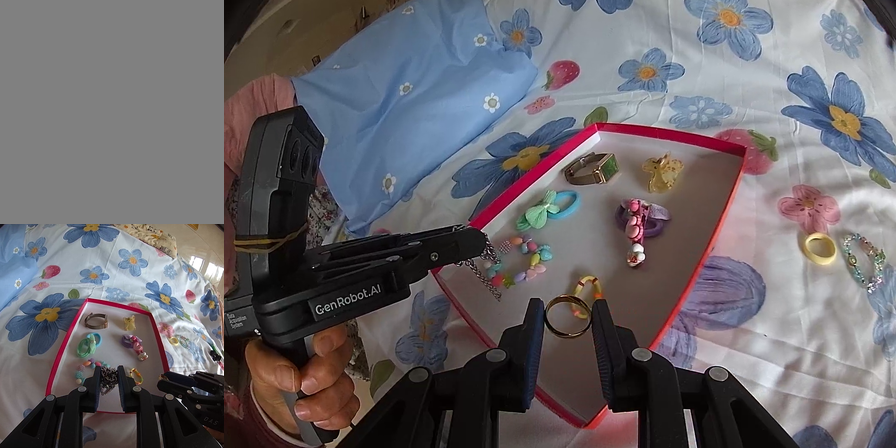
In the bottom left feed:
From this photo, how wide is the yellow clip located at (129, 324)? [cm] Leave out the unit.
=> 2.9
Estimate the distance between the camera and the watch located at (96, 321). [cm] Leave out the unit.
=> 27.6
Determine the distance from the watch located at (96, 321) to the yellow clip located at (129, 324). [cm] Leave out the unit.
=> 8.6
